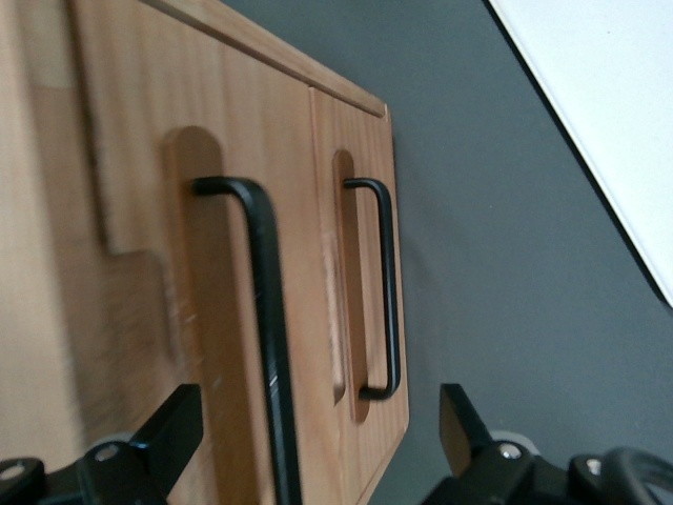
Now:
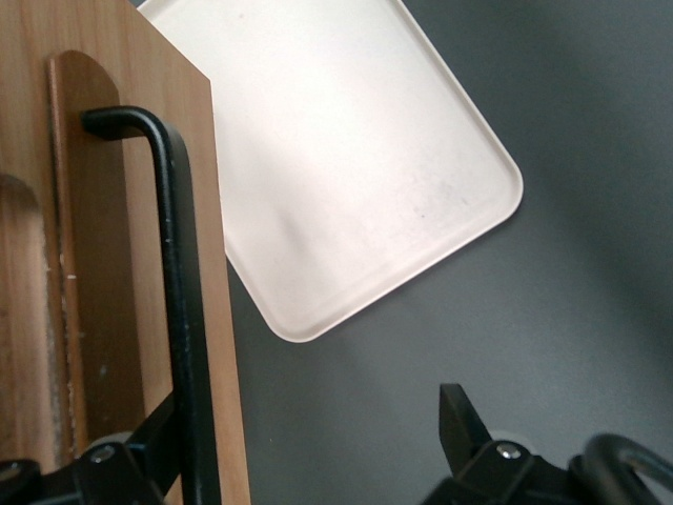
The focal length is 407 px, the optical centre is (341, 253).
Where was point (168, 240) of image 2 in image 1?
moved
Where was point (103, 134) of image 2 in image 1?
moved
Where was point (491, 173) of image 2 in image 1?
out of view
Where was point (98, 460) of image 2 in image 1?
on the gripper
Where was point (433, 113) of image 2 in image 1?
out of view
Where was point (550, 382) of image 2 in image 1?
out of view
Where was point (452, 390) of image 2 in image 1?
on the gripper
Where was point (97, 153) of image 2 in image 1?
moved
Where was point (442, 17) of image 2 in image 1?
out of view
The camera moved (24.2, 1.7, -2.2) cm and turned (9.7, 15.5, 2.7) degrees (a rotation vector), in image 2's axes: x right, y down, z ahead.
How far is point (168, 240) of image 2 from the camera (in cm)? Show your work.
Same point in image 1: it moved, so can't triangulate
Depth ≈ 13.0 cm
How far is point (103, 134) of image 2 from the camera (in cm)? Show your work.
Same point in image 1: it moved, so can't triangulate
Depth ≈ 14.5 cm
